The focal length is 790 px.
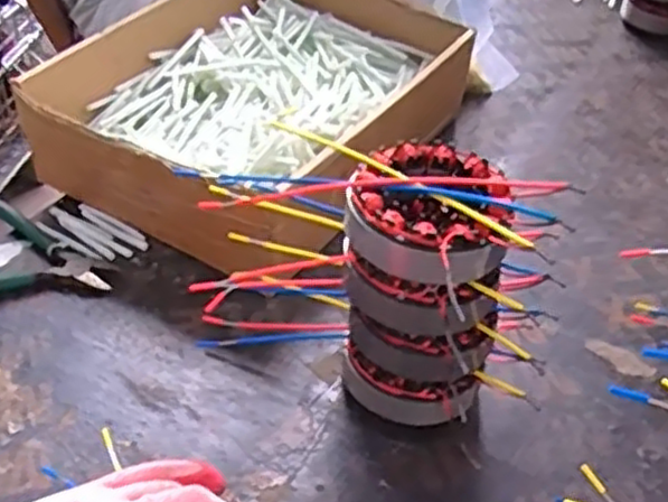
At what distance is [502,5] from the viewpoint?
92.3 centimetres

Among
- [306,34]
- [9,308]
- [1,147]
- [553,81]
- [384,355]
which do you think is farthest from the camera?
[1,147]

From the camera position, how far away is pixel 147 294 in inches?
21.82

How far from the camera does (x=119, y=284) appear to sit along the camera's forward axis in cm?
55.2

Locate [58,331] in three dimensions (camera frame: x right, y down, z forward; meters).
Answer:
(-0.183, 0.053, 0.521)

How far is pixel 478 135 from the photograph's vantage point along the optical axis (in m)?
0.73

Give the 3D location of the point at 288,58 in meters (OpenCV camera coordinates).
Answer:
(-0.041, -0.169, 0.705)

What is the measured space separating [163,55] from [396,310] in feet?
1.23

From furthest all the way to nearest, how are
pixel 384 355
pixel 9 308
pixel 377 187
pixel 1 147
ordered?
1. pixel 1 147
2. pixel 9 308
3. pixel 384 355
4. pixel 377 187

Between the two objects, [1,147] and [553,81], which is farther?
[1,147]

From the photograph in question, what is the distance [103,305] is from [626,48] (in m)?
0.63

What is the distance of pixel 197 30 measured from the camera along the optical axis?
705mm

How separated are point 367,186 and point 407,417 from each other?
0.528ft

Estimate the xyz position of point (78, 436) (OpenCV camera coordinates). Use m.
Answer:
(-0.151, 0.110, 0.463)

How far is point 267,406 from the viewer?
49.1cm

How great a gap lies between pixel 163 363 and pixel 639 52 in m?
0.64

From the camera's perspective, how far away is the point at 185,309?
54.3 centimetres

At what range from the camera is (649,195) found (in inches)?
26.86

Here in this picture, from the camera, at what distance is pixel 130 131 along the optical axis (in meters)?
0.63

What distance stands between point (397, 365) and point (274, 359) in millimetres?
102

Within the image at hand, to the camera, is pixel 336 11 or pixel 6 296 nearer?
pixel 6 296

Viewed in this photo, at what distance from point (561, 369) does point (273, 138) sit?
0.25 m

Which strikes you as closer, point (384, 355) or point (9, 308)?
point (384, 355)
